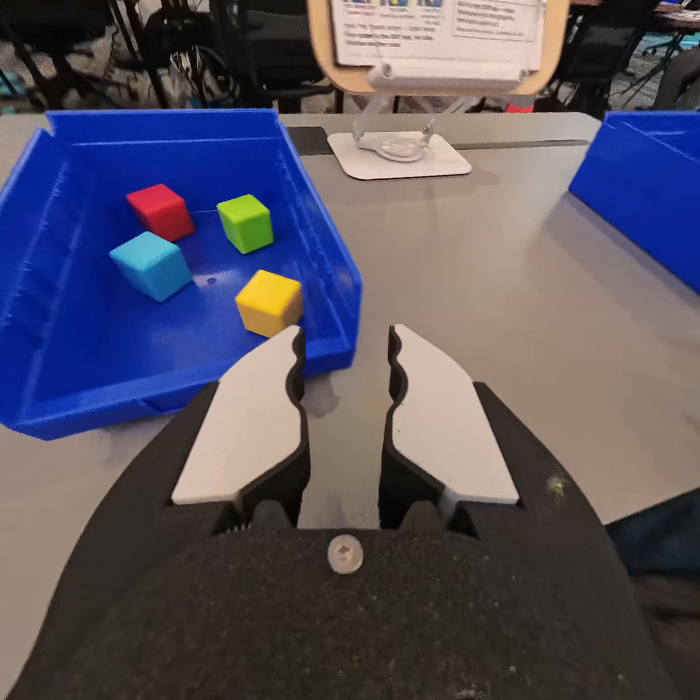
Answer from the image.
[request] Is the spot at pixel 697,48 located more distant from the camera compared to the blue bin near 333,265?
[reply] Yes.
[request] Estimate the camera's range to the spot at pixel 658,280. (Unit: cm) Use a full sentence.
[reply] Seen from the camera, the spot at pixel 658,280 lies at a depth of 37.1 centimetres.
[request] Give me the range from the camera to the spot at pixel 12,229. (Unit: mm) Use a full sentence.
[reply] Along the camera's viewing axis, the spot at pixel 12,229 is 194 millimetres out.
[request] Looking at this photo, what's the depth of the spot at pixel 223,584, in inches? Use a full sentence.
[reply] The distance between the lens and the spot at pixel 223,584 is 1.8 inches.
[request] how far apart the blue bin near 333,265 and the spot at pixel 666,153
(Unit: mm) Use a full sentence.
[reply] The actual distance between the blue bin near 333,265 and the spot at pixel 666,153 is close to 457 millimetres.
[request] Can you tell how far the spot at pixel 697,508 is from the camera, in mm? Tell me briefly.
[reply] The spot at pixel 697,508 sits 324 millimetres from the camera.
